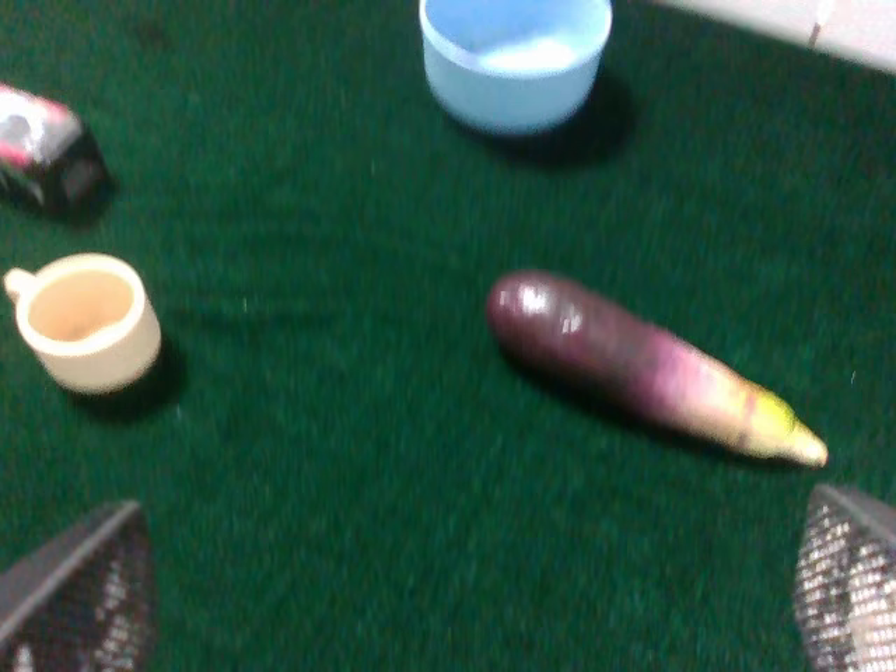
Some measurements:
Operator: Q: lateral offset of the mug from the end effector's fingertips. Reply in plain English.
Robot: Estimate: 18.3 centimetres to the left.
